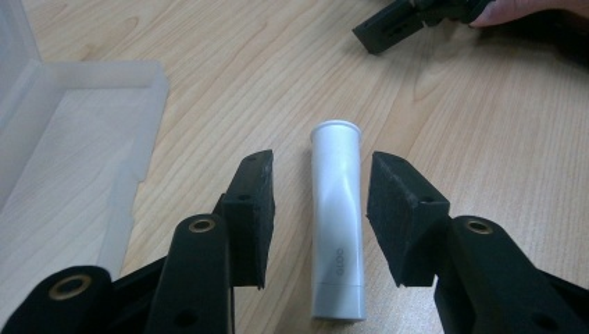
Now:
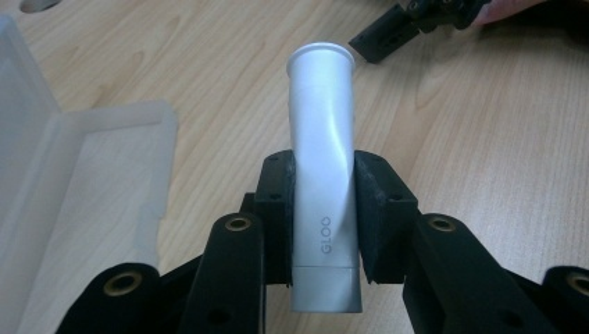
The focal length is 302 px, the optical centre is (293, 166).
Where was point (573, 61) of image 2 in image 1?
[562, 74]
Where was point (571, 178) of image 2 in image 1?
[559, 179]
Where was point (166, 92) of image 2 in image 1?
[159, 58]
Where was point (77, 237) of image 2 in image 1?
[42, 193]
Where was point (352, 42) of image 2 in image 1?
[355, 29]
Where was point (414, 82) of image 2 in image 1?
[413, 76]
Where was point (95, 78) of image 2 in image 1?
[83, 37]
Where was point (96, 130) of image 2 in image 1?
[78, 87]
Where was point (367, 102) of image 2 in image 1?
[366, 89]
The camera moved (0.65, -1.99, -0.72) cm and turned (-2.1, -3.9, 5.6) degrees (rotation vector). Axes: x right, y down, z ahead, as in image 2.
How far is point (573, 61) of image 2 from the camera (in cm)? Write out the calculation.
Same point in image 1: (562, 74)
Lens distortion: small
With the camera's turn undone = (562, 74) rotated by (2.1, 3.9, -5.6) degrees = (594, 26)
Parallax in y = 26 − 61 = -35 px
Pixels from centre = 26 − 166 = -140 px
Depth = (focal length × move down − pixels from centre × move ahead) ÷ parallax = (302 × (-1.99) − (-140) × (-0.72)) ÷ (-35) = (-600.98 − 100.8) ÷ (-35) = -701.78 ÷ (-35) = 20.1 cm
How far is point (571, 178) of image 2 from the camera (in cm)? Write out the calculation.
Same point in image 1: (559, 179)
Lens distortion: small
With the camera's turn undone = (559, 179) rotated by (2.1, 3.9, -5.6) degrees = (598, 140)
Parallax in y = 140 − 178 = -38 px
Pixels from centre = 140 − 166 = -26 px
Depth = (focal length × move down − pixels from centre × move ahead) ÷ parallax = (302 × (-1.99) − (-26) × (-0.72)) ÷ (-38) = (-600.98 − 18.72) ÷ (-38) = -619.7 ÷ (-38) = 16.3 cm
